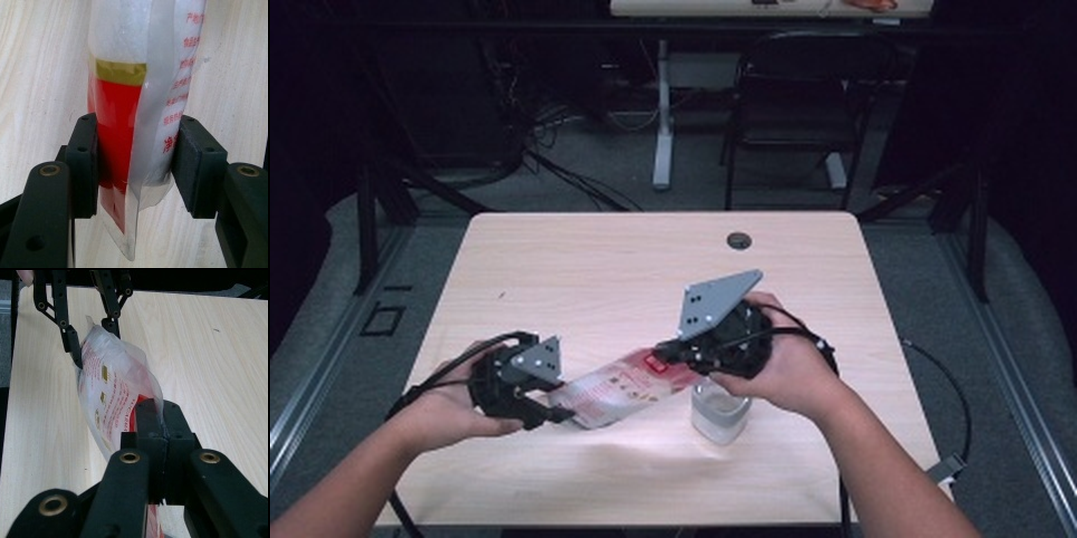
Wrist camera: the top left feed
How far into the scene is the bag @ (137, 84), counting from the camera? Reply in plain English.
Close to 7.1 cm.
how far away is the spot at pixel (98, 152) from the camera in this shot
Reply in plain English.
Close to 9.1 cm.
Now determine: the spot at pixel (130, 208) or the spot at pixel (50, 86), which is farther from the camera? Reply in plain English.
The more distant is the spot at pixel (50, 86).
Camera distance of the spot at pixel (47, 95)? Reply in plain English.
It's roughly 22.9 cm from the lens.
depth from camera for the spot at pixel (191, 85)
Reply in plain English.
23.2 cm.
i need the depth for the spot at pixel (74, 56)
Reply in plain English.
Somewhere near 23.5 cm.
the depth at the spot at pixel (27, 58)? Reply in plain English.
I'd estimate 23.4 cm.
